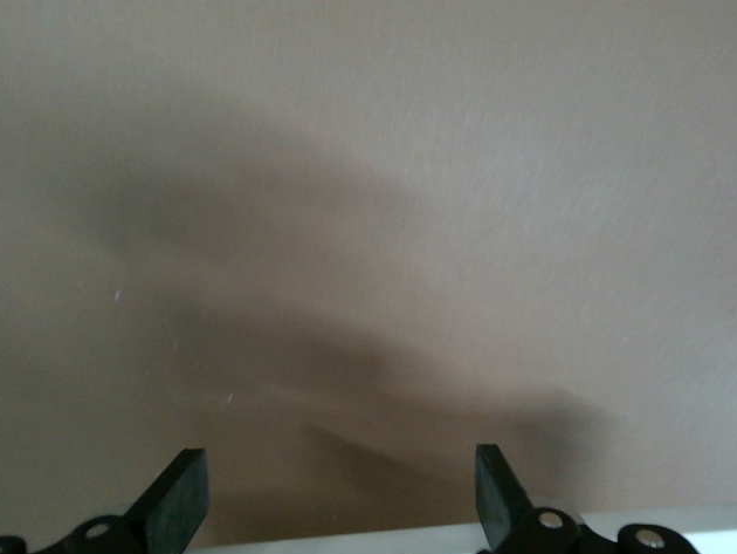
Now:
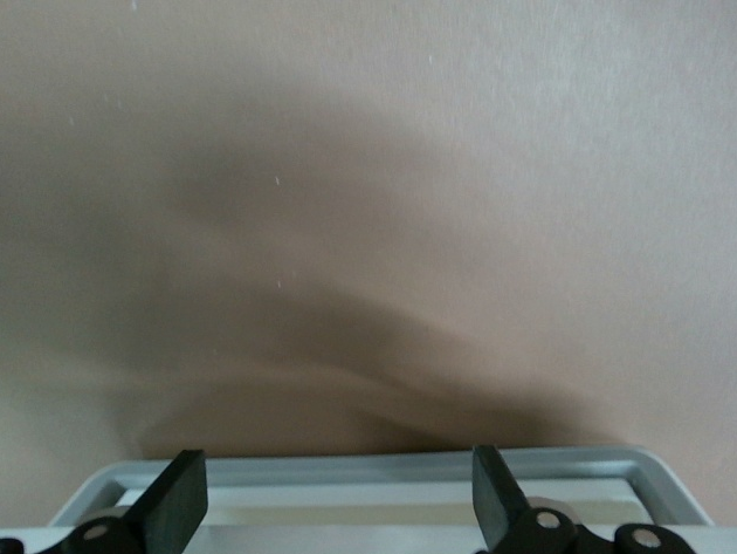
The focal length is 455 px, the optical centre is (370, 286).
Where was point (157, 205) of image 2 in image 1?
[223, 529]
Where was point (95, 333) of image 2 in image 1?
out of view
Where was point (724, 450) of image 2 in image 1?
out of view
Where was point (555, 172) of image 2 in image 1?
hidden
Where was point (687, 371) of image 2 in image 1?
out of view
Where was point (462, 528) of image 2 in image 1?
moved
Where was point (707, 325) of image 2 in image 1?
out of view
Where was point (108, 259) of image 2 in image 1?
out of view
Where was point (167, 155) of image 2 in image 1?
[239, 493]
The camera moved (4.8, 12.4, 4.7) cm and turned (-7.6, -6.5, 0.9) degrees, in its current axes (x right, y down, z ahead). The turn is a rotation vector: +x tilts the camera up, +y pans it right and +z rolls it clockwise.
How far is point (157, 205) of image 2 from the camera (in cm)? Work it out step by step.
Same point in image 1: (223, 529)
Lens distortion: small
With the camera's turn undone = (223, 529) rotated by (7.6, 6.5, -0.9) degrees = (288, 452)
Shift in y = 452 − 205 = 247 px
Pixels from centre = 452 − 286 = 166 px
Depth = (focal length × move down − pixels from centre × move ahead) ÷ shift = (455 × 12.4 − 166 × 4.7) ÷ 247 = (5642 − 780.2) ÷ 247 = 4861.8 ÷ 247 = 19.7 cm
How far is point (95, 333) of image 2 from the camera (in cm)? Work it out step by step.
Same point in image 1: out of view, so can't triangulate
Estimated depth ≈ 22.3 cm
